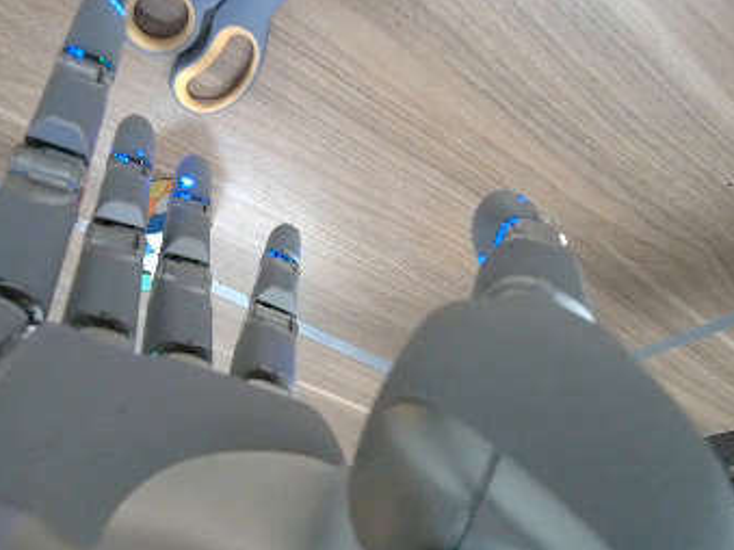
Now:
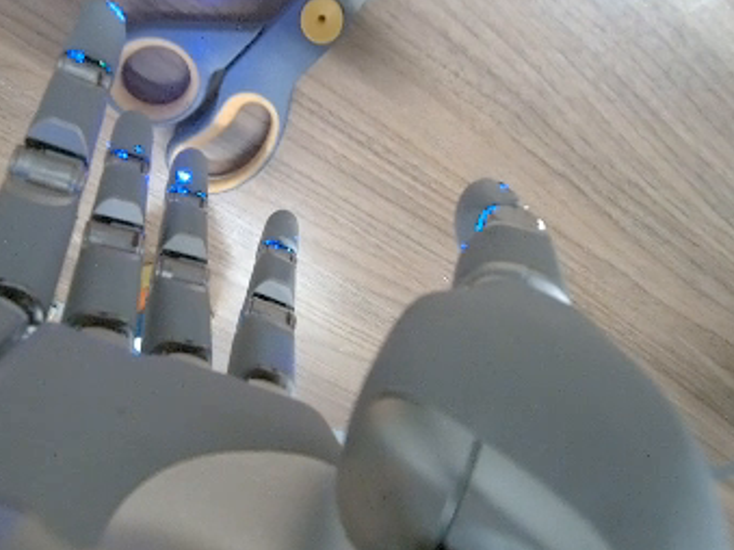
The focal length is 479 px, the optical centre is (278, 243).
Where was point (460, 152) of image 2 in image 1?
[405, 74]
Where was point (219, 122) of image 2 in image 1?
[213, 51]
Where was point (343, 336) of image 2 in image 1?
[319, 241]
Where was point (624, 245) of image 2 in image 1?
[539, 151]
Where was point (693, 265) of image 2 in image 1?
[594, 166]
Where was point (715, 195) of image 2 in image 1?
[604, 106]
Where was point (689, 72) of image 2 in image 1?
[572, 4]
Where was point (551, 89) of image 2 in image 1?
[470, 20]
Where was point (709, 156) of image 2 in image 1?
[595, 73]
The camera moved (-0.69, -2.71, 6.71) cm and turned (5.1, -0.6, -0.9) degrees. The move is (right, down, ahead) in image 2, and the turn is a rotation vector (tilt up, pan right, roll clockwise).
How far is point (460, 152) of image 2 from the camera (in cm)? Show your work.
Match in image 1: (405, 74)
Lens distortion: small, but non-square pixels can throw off triangulation
Depth: about 23.5 cm
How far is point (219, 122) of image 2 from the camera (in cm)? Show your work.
Match in image 1: (213, 51)
Lens distortion: small, but non-square pixels can throw off triangulation
Depth: about 23.1 cm
